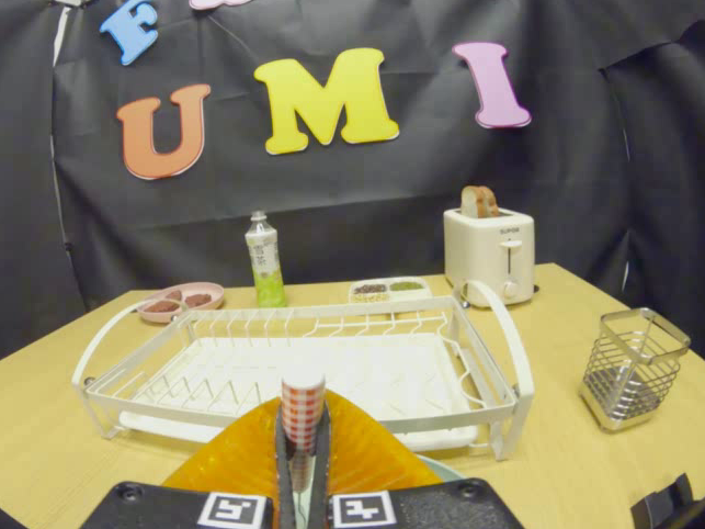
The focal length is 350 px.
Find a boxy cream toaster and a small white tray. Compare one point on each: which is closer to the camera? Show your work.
Boxy cream toaster: pixel (489, 251), depth ≈ 51.8 cm
Small white tray: pixel (390, 291), depth ≈ 68.9 cm
Compare the depths: 51.8 < 68.9
Closer: boxy cream toaster
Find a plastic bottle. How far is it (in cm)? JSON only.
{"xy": [263, 259], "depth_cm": 65.4}
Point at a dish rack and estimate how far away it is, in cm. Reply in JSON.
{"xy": [520, 368], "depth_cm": 21.6}
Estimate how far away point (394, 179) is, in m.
0.845
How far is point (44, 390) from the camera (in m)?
0.386
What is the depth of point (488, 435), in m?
0.239
